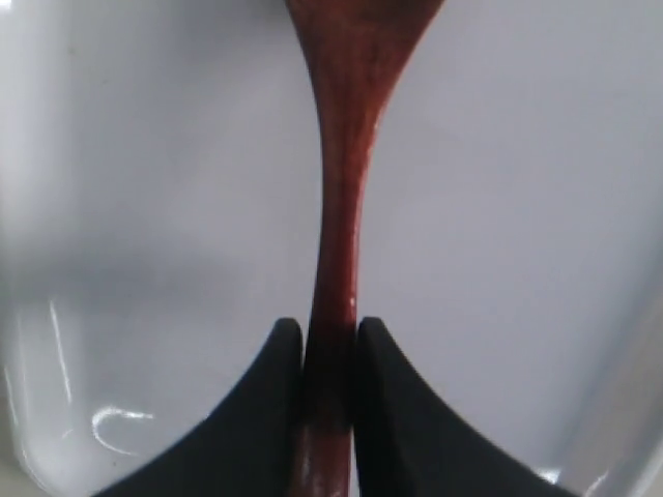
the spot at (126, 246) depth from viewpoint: 13.7 centimeters
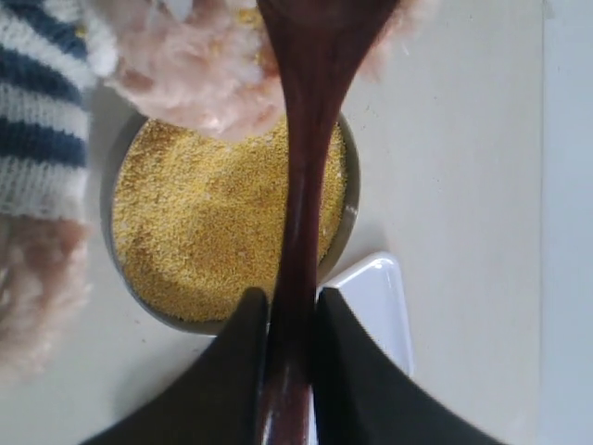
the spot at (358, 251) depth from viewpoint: 40.8 centimeters
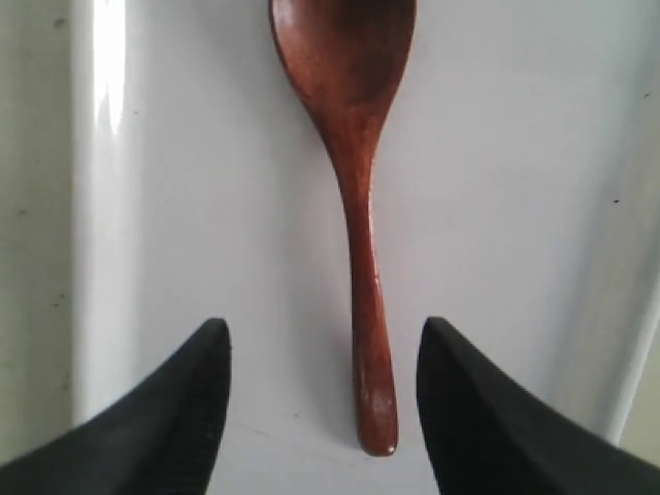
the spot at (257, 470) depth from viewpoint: 19.7 centimeters
